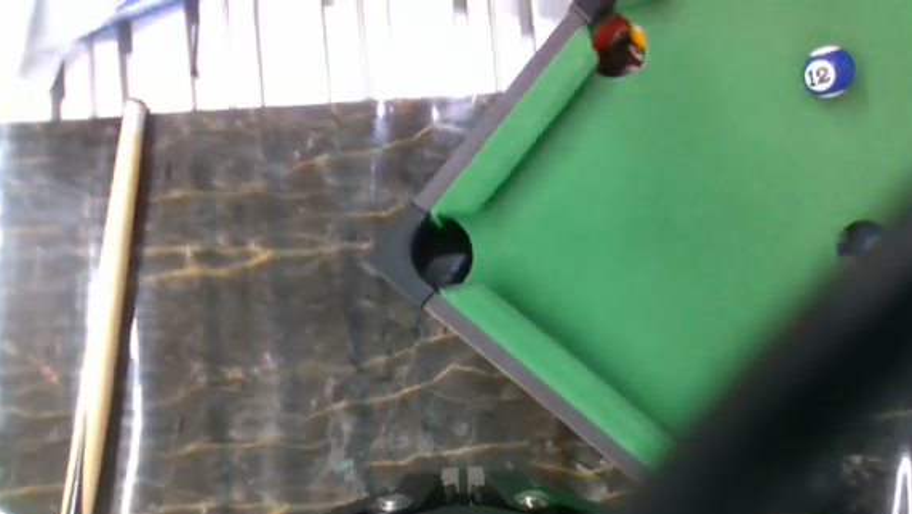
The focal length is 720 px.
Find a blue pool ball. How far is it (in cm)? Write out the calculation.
Pixel: (829, 71)
Opposite edges: (828, 47), (828, 96)
Size in the image = 96 - 47 = 49 px
Actual size ≈ 2.5 cm
Depth = focal length * actual size / size in the image = 720 * 2.5 / 49 = 36.7 cm
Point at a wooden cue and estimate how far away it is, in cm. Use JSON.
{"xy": [108, 290], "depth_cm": 41.3}
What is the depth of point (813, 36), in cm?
39.2
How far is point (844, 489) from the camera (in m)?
0.43
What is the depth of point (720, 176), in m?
0.39
